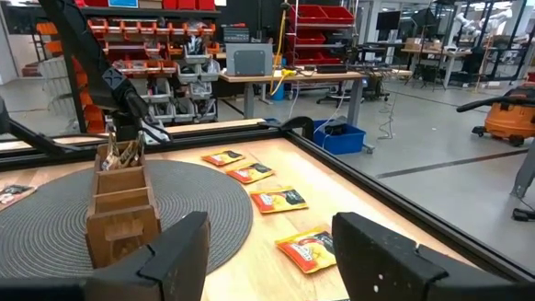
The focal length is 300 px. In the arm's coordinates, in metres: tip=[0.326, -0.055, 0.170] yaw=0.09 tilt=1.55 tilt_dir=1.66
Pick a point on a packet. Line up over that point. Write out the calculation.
Packet: pixel (307, 247)
Going straight down, the gripper lands: below the image
Offset right in the image ≈ 0.065 m
Offset up in the image ≈ 0.204 m
Image right, in the arm's axes = (cos(yaw), sin(yaw)) = (cos(0.09), sin(0.09)) = (0.996, 0.090)
Image up, in the arm's axes = (-sin(yaw), cos(yaw)) = (-0.090, 0.996)
Move = offset right × image right + offset up × image up = 0.065 × (0.996, 0.090) + 0.204 × (-0.090, 0.996) = (0.046, 0.209) m
New position = tip + move = (0.326, -0.055) + (0.046, 0.209) = (0.372, 0.154) m
Length of the move = √(0.046² + 0.209²) = 0.214 m
Lined up before the move (within 0.02 m)? 0.214 ≥ 0.02, so no
